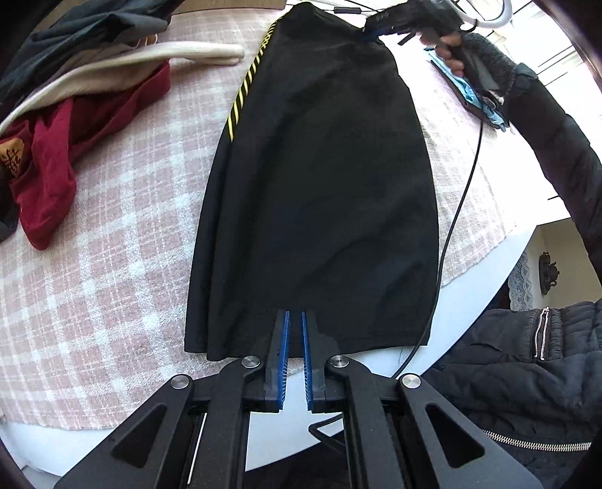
camera range to the spot at (167,197):
17.7 cm.
distance from camera to the spot at (117,287):
15.4 cm.
estimated depth of the spot at (158,211):
17.3 cm.
